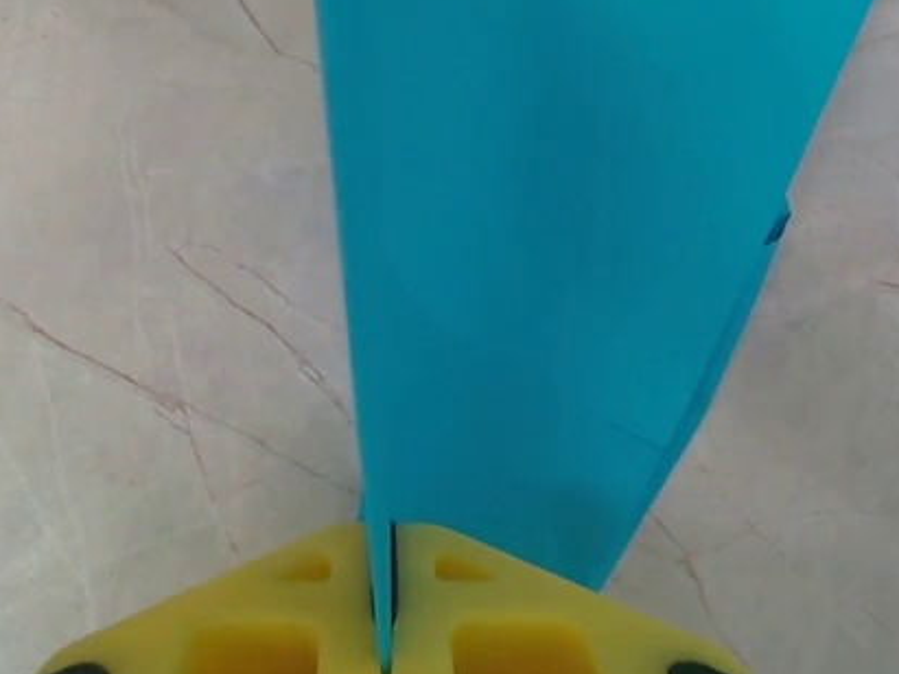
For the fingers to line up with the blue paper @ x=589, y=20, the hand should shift 3 centimeters right.
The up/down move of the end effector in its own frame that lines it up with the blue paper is 5 centimeters up.
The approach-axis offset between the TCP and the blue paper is 5 centimeters.
